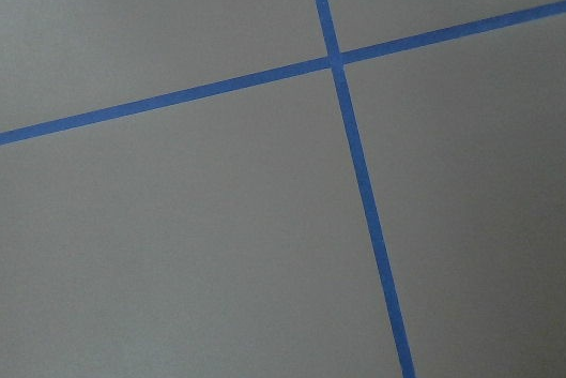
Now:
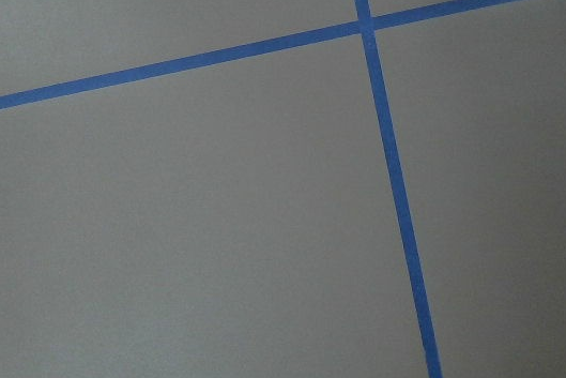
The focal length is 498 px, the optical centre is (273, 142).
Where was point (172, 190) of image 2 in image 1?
[157, 219]
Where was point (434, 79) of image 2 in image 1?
[401, 109]
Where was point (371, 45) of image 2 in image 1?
[341, 78]
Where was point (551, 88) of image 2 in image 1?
[511, 114]
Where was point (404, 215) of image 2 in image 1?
[378, 238]
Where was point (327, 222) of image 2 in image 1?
[305, 246]
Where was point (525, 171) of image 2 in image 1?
[490, 194]
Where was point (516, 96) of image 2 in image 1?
[479, 123]
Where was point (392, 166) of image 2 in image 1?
[364, 192]
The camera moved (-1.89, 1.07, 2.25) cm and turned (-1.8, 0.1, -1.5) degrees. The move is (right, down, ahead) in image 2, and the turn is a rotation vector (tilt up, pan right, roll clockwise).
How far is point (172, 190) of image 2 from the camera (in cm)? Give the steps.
Match in image 1: (157, 219)
Lens distortion: small
Corrected for the turn = (157, 219) rotated by (1.8, -0.1, 1.5) degrees = (155, 200)
Shift in x = 155 − 172 = -17 px
Pixels from centre = 155 − 273 = -118 px
Depth = (focal length × move right − pixels from centre × move ahead) ÷ shift = (498 × (-1.89) − (-118) × 2.25) ÷ (-17) = (-941.22 − (-265.5)) ÷ (-17) = -675.72 ÷ (-17) = 39.7 cm
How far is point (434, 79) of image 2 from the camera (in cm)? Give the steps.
Match in image 1: (401, 109)
Lens distortion: small
Corrected for the turn = (401, 109) rotated by (1.8, -0.1, 1.5) degrees = (401, 97)
Shift in x = 401 − 434 = -33 px
Pixels from centre = 401 − 273 = 128 px
Depth = (focal length × move right − pixels from centre × move ahead) ÷ shift = (498 × (-1.89) − 128 × 2.25) ÷ (-33) = (-941.22 − 288) ÷ (-33) = -1229.22 ÷ (-33) = 37.2 cm
